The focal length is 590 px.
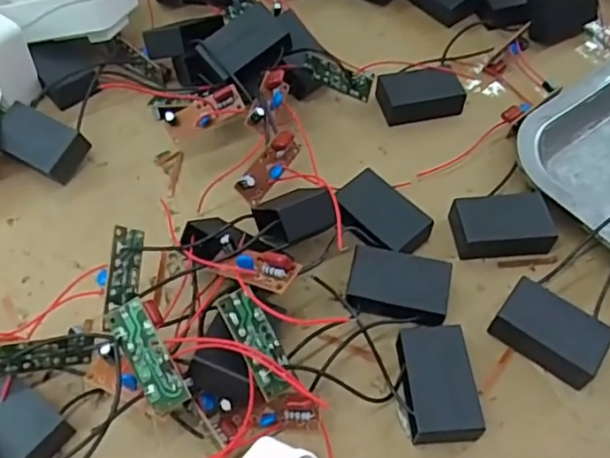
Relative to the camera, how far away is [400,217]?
30.4 centimetres

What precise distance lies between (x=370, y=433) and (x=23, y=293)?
0.593ft

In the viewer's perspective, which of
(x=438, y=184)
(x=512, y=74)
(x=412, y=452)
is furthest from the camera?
(x=512, y=74)

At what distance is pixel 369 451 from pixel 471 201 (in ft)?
0.475

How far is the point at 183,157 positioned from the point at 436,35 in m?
0.199

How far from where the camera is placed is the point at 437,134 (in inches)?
14.22

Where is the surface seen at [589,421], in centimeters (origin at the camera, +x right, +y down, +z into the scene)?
(12.6, 8.5, 26.3)

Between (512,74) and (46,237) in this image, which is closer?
(46,237)

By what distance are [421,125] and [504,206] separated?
0.257 ft

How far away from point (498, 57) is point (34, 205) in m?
0.300

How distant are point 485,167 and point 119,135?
0.712 ft

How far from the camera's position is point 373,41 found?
407 mm

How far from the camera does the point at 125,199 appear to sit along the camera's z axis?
32.9 cm

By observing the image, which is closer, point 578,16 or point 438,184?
point 438,184

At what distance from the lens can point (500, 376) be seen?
0.896 feet

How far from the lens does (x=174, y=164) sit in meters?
0.342

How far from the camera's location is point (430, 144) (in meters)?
0.357

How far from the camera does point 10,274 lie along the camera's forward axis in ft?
0.983

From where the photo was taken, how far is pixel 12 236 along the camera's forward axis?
31.2 centimetres

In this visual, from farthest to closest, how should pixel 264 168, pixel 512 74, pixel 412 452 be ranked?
pixel 512 74 > pixel 264 168 > pixel 412 452

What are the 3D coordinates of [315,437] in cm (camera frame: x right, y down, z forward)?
(0.4, 9.0, 25.7)

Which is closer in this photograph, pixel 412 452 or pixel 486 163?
pixel 412 452

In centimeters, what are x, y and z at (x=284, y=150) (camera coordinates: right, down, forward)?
(-1.1, -4.1, 30.8)
